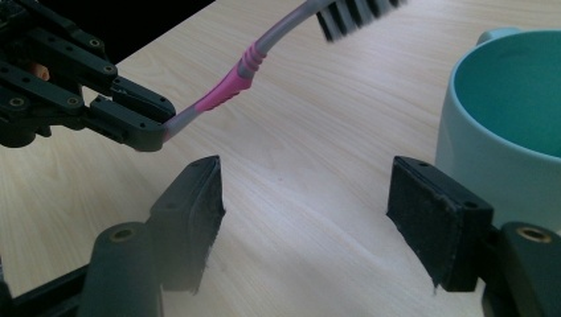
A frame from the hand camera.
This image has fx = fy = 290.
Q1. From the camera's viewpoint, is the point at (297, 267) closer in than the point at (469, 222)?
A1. no

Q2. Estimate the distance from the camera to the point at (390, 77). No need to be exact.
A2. The camera's distance to the point at (390, 77) comes out to 0.29 m.

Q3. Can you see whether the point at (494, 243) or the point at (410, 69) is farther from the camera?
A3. Between the point at (410, 69) and the point at (494, 243), the one that lies farther from the camera is the point at (410, 69).

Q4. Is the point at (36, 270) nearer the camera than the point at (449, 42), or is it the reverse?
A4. The nearer to the camera, of the point at (36, 270) and the point at (449, 42), is the point at (36, 270).

